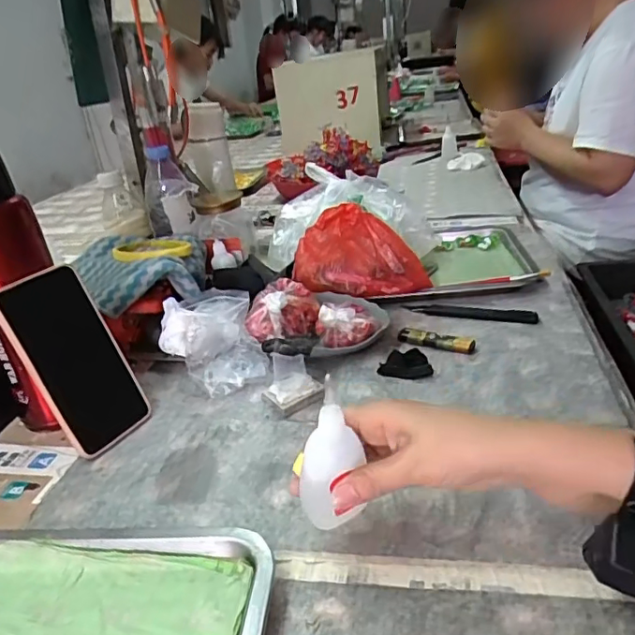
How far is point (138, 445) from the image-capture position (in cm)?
48.3

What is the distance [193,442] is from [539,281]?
0.43 meters

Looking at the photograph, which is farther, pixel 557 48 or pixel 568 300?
pixel 557 48

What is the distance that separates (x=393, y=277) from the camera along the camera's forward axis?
2.091 feet

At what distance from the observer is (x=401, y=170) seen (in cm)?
125.6

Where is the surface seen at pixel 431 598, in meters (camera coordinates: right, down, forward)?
(0.068, 0.167, 0.321)

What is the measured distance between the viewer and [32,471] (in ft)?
1.54

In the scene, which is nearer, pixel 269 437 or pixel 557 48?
pixel 269 437

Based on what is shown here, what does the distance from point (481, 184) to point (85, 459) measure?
3.012ft

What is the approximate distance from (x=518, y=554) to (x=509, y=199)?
0.77 meters

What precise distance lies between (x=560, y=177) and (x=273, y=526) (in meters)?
0.97

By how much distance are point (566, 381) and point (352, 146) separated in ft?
2.50

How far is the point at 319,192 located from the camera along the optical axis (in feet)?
2.60

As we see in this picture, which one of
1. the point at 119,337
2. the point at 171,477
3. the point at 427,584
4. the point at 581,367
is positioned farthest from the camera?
the point at 119,337

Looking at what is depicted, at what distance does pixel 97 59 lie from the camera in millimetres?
774

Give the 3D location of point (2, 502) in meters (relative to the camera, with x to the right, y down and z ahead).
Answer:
(-0.258, 0.151, 0.440)

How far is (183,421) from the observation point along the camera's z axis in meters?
0.50

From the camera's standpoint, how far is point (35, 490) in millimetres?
448

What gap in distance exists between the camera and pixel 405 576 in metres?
0.34

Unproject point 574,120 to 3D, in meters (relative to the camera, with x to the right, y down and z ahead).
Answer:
(0.494, -0.379, 1.034)

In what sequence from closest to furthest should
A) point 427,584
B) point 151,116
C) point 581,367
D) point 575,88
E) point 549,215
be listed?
point 427,584 → point 581,367 → point 151,116 → point 575,88 → point 549,215

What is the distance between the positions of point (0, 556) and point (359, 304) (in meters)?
0.40

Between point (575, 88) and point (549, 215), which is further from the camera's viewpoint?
point (549, 215)
